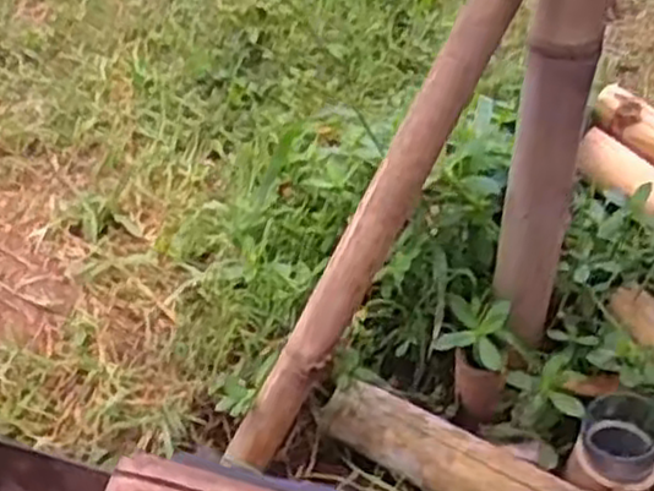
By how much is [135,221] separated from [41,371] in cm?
19.3

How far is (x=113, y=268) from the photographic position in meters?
0.935

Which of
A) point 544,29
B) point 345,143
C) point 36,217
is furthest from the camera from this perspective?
point 36,217

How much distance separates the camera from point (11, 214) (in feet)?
3.311

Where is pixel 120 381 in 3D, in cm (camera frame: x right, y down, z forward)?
(-19.7, 13.1, 87.5)

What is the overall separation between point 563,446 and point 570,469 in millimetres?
46

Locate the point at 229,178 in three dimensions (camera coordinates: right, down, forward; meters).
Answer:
(-0.107, -0.074, 1.013)

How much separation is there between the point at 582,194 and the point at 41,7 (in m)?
0.758

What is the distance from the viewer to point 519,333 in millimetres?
863

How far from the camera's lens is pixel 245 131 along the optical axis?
1054 mm

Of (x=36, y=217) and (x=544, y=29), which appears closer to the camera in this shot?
(x=544, y=29)

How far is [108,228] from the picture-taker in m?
0.961

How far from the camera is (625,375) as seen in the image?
2.696 ft

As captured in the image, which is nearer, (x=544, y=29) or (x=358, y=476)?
(x=544, y=29)

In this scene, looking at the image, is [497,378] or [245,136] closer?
[497,378]

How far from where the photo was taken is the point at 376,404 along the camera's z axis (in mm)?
829

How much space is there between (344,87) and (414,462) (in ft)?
1.673

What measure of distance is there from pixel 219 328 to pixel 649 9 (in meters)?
0.783

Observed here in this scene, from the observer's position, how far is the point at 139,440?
0.836m

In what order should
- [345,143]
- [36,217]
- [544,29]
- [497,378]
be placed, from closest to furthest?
[544,29], [497,378], [345,143], [36,217]

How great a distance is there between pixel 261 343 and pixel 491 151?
0.923 feet

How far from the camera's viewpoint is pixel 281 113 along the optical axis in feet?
3.542

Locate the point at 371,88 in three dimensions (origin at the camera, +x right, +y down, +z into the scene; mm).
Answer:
(56, -194, 1130)
